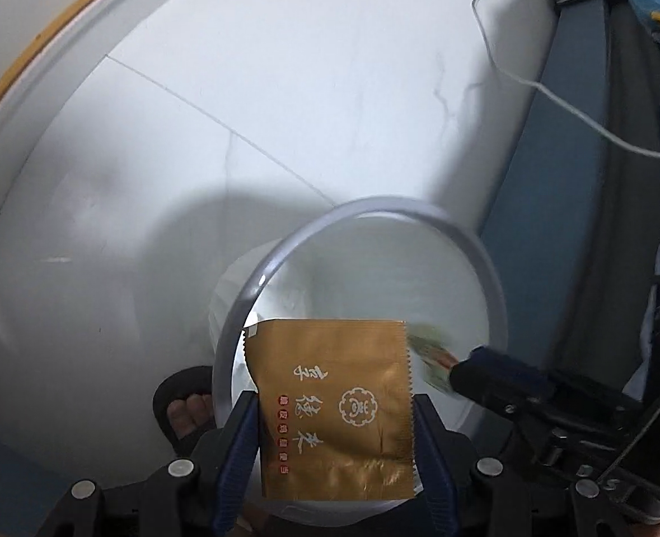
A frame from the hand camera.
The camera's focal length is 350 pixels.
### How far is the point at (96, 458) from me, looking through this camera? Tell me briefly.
Close to 28.9 centimetres.

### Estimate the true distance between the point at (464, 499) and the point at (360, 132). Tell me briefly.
Best guess: 43.8 centimetres.

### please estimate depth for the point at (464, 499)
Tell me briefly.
Close to 6.1 centimetres.

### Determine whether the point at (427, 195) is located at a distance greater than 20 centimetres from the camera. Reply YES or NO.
YES

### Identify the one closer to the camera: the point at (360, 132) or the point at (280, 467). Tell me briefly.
It looks like the point at (280, 467) is nearer.

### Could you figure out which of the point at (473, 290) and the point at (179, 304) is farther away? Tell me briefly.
It would be the point at (179, 304).

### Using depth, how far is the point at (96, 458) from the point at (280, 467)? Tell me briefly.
It's about 35.5 centimetres.

